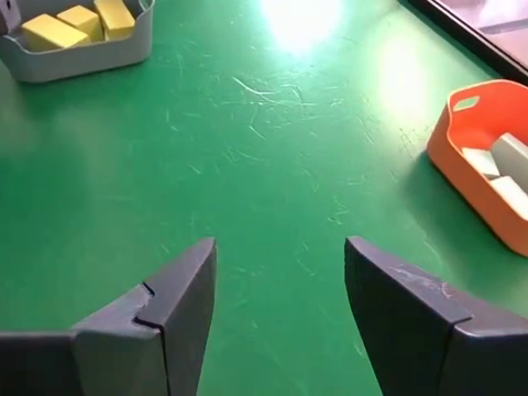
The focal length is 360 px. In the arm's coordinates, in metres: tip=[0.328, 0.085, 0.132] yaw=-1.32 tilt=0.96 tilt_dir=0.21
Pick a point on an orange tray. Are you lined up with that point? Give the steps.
Orange tray: at (476, 139)
Where the gripper would land if it went straight down: (257, 355)
Offset right in the picture ≈ 0.220 m
Offset up in the picture ≈ 0.205 m
Picture right, in the arm's axes = (cos(yaw), sin(yaw)) = (cos(-1.32), sin(-1.32)) = (0.248, -0.969)
Picture up, in the arm's axes = (-sin(yaw), cos(yaw)) = (0.969, 0.248)
Move = offset right × picture right + offset up × picture up = 0.220 × (0.248, -0.969) + 0.205 × (0.969, 0.248) = (0.253, -0.162) m
Target = tip + move = (0.328, 0.085) + (0.253, -0.162) = (0.581, -0.077) m
Distance to move = √(0.253² + (-0.162)²) = 0.300 m
Lined up (within 0.02 m)? 0.300 ≥ 0.02, so no
